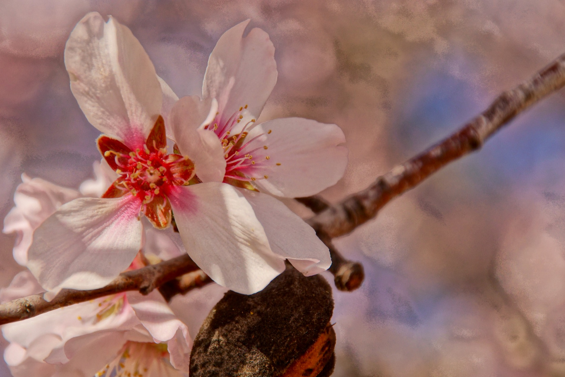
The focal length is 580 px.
Jaw opening for the red flower center at 147,172 (centimetres)? Just the number.
Answer:
1.9
The pale pink petal at 114,79: how wide (centimetres)? Just the number.
Answer:
1.3
What is the real-world size of the pale pink petal at 114,79 at its longest (centimetres)? Just the number.
Answer:
2.3
